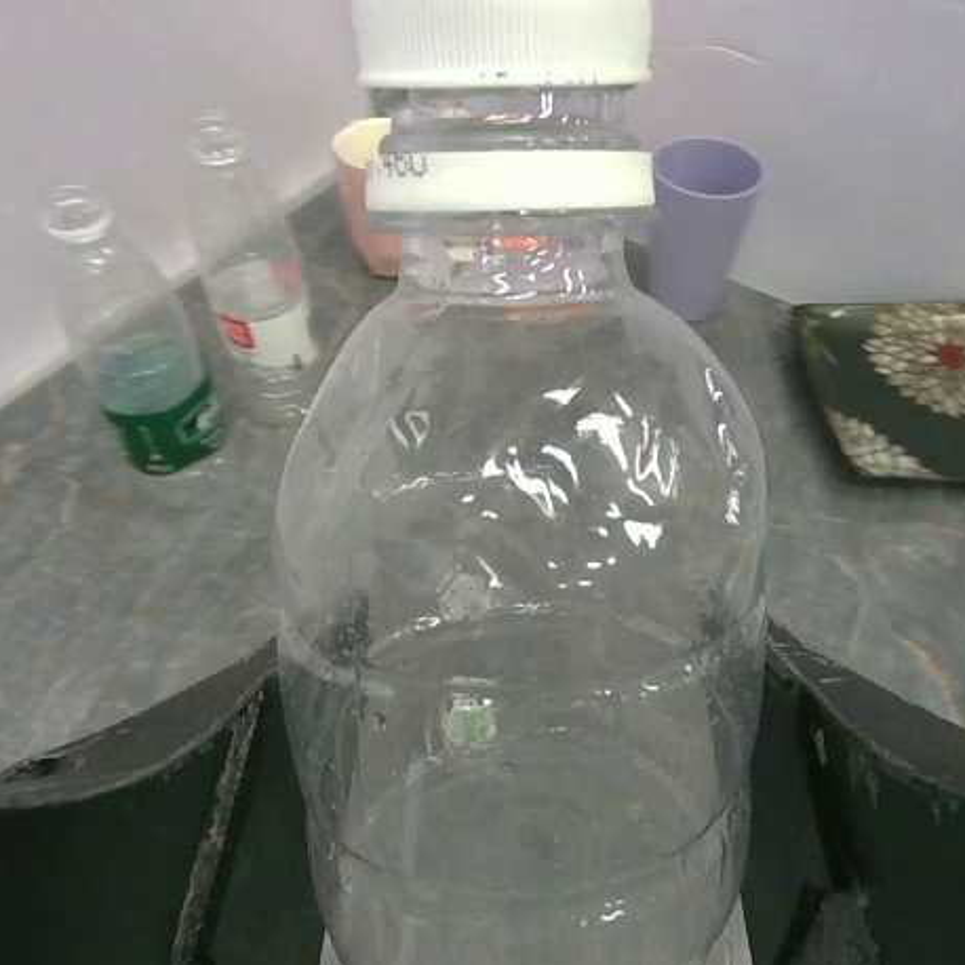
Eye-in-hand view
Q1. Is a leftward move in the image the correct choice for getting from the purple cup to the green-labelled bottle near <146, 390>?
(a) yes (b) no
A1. (a)

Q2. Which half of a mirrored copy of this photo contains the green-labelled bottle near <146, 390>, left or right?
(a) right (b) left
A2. (a)

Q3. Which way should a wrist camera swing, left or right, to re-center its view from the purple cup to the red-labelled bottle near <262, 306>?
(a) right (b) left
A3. (b)

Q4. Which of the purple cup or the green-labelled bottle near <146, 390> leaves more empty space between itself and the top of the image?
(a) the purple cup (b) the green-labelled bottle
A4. (b)

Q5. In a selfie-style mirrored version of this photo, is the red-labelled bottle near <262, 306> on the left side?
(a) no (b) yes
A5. (a)

